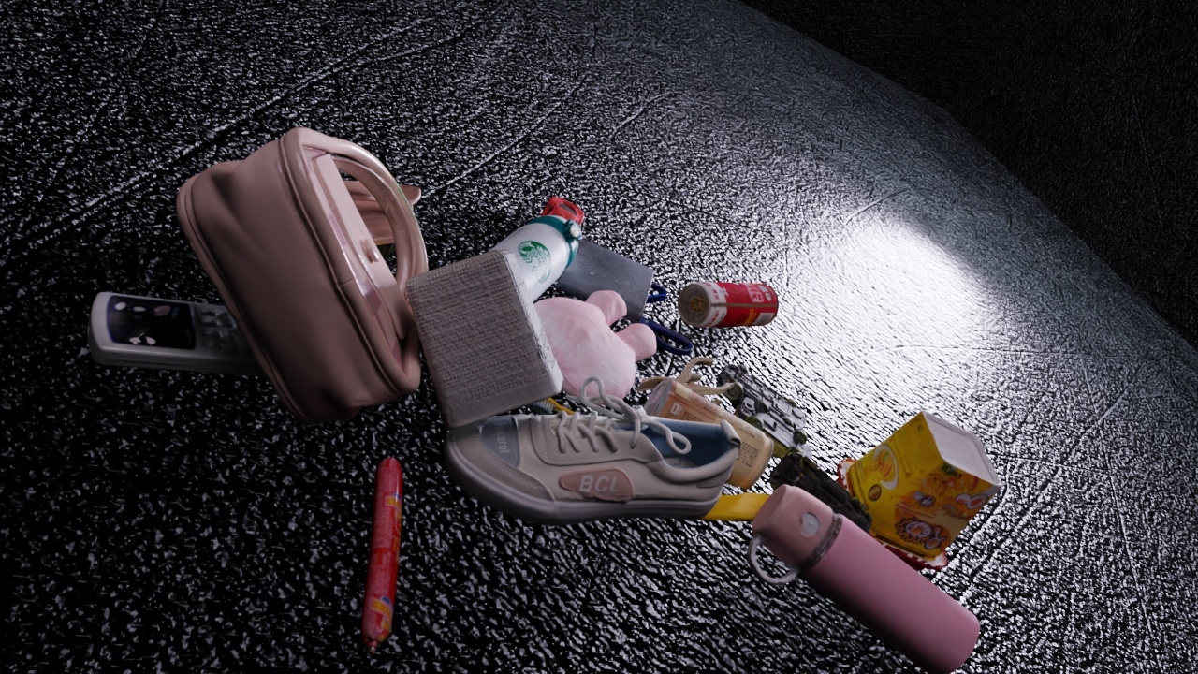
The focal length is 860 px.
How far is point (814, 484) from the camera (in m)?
0.81
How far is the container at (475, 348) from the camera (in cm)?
65.5
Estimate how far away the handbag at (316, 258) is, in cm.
64.8
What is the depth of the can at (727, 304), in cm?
102.2
